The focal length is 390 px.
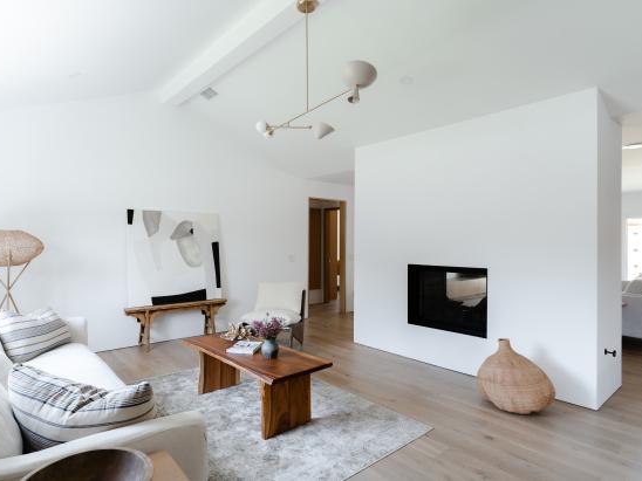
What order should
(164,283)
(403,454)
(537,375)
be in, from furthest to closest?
1. (164,283)
2. (537,375)
3. (403,454)

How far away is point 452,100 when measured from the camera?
3.68 metres

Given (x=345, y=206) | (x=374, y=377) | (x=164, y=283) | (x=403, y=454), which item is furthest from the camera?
(x=345, y=206)

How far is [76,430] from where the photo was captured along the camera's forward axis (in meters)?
1.36

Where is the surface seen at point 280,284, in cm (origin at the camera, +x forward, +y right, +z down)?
(539, -57, 62)

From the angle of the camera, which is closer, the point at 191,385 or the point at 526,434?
the point at 526,434

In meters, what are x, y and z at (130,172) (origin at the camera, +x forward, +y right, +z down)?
(4.86, -2.42, -0.86)

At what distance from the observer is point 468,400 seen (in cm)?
326

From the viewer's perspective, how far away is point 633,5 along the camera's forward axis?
246cm

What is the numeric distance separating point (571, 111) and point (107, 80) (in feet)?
14.1

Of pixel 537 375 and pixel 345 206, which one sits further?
pixel 345 206

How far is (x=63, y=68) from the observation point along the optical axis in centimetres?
322

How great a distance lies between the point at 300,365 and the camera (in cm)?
281

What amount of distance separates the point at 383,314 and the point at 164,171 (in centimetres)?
340

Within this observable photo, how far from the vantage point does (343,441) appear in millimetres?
2581

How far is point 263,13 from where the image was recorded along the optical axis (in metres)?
3.01

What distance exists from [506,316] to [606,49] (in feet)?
7.27

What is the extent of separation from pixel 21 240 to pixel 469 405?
4.31 metres

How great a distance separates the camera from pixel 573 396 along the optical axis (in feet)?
10.5

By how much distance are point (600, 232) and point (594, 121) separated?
0.87 meters

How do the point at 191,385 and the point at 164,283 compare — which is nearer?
the point at 191,385

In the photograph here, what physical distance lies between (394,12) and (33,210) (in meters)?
4.13

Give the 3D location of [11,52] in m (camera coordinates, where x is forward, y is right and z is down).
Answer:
(2.59, -2.12, -1.29)
